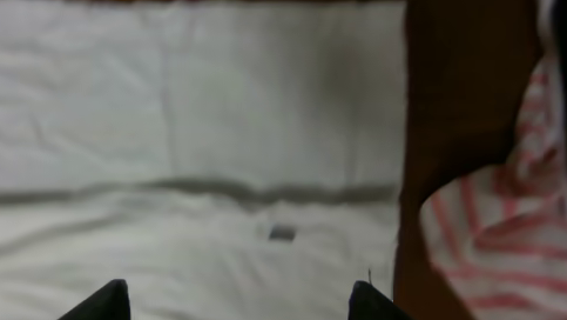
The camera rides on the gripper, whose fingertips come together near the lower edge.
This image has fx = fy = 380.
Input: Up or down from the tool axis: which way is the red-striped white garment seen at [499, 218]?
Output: Down
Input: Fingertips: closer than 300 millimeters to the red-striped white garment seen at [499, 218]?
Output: Yes
